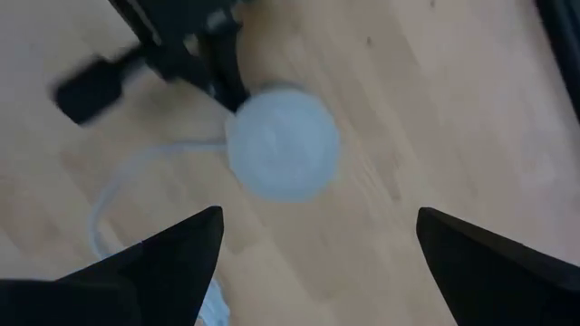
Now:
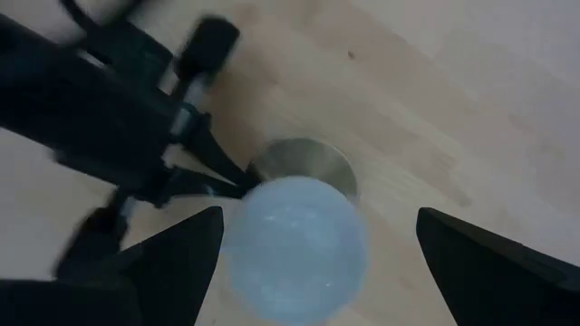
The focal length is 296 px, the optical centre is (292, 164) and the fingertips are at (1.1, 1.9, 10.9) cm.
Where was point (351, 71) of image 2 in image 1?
[362, 55]
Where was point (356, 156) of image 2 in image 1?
[335, 126]
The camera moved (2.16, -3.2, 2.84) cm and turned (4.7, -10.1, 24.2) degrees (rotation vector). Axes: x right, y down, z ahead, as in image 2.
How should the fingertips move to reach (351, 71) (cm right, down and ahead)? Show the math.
In image 1: (362, 55)
Lens distortion: small
With the camera's turn undone = (362, 55) rotated by (-4.7, 10.1, -24.2) degrees = (367, 47)
Shift in y = 47 - 71 = -24 px
Pixels from centre = 47 - 164 = -117 px
Depth = (focal length * move down - pixels from centre * move ahead) / shift = (296 * (-3.2) - (-117) * 2.84) / (-24) = (-947.2 - (-332.28)) / (-24) = -614.92 / (-24) = 25.6 cm
Right of the camera = (x - centre x) * depth / focal length = (351 - 292) * 25.6 / 296 = 5.1 cm
Down from the camera = (y - centre y) * depth / focal length = (71 - 164) * 25.6 / 296 = -8.0 cm
From the fingertips = (right, down, depth) - fingertips = (5.1, -8.0, 25.6) - (1.1, 1.9, 10.9) = (4.0, -9.9, 14.7) cm
Between the fingers? no
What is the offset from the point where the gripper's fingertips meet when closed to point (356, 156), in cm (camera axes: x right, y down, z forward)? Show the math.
In image 1: (335, 126)
Lens distortion: small
With the camera's turn undone = (335, 126) rotated by (-4.7, 10.1, -24.2) degrees = (373, 123)
Shift in y = 123 - 156 = -33 px
Pixels from centre = 123 - 164 = -41 px
Depth = (focal length * move down - pixels from centre * move ahead) / shift = (296 * (-3.2) - (-41) * 2.84) / (-33) = (-947.2 - (-116.44)) / (-33) = -830.76 / (-33) = 25.2 cm
Right of the camera = (x - centre x) * depth / focal length = (356 - 292) * 25.2 / 296 = 5.4 cm
Down from the camera = (y - centre y) * depth / focal length = (156 - 164) * 25.2 / 296 = -0.7 cm
From the fingertips = (right, down, depth) - fingertips = (5.4, -0.7, 25.2) - (1.1, 1.9, 10.9) = (4.3, -2.6, 14.3) cm
Between the fingers? no
